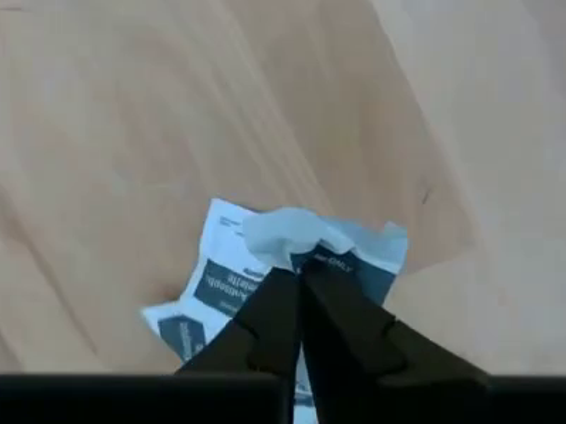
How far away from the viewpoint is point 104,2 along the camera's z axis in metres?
0.176

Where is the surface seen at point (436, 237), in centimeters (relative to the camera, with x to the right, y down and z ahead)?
(6.0, 1.0, 18.5)

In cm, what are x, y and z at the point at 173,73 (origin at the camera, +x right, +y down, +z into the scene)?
(-4.4, -5.6, 18.0)

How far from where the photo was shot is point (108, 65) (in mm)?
183

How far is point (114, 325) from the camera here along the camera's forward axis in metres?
0.216

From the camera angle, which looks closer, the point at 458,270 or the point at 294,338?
the point at 294,338

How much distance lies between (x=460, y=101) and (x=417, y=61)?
2.1cm

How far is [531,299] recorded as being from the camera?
18.8cm

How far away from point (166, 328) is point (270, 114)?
0.110 m

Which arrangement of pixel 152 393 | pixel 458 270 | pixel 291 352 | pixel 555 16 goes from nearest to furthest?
pixel 152 393 < pixel 291 352 < pixel 555 16 < pixel 458 270

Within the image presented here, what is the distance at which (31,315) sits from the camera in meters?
0.221

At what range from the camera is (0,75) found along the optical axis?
190mm

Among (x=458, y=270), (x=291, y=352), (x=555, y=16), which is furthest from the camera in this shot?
(x=458, y=270)

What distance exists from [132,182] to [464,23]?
143 mm

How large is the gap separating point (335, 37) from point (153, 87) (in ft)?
0.245

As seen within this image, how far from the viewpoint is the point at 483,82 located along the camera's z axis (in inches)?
6.62

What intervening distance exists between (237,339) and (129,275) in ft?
0.510

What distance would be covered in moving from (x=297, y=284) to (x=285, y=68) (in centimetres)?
10.9

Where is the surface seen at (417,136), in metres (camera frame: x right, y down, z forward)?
(0.050, -0.028, 0.176)

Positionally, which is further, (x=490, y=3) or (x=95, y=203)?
(x=95, y=203)

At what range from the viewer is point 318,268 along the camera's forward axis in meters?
0.100

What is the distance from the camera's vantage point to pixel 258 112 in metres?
0.180

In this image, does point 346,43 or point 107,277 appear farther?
point 107,277
